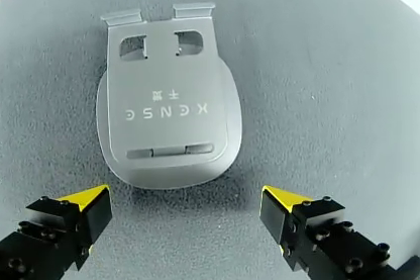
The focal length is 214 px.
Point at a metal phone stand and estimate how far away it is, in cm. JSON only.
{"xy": [163, 114], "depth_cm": 10.3}
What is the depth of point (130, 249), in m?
0.111
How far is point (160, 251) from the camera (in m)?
0.111
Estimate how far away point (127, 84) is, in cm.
10.4
